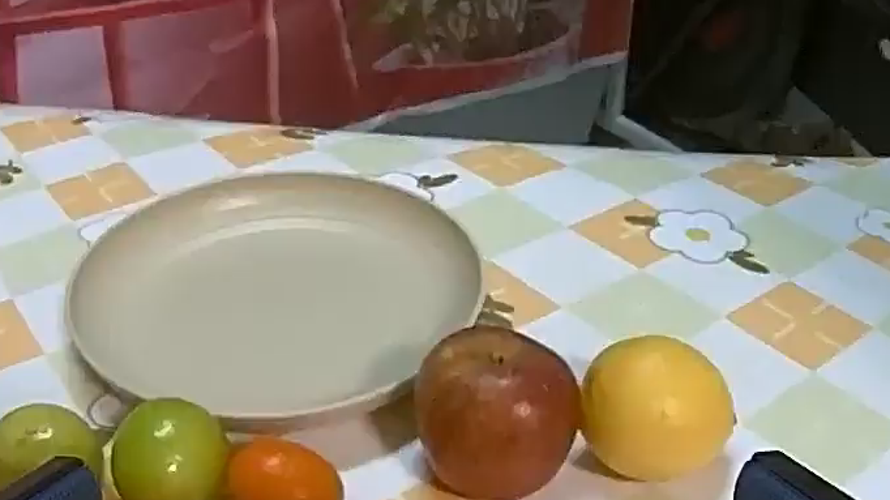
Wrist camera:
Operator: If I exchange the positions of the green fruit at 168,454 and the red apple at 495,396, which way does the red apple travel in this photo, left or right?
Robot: left
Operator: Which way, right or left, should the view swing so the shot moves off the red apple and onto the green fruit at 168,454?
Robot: left
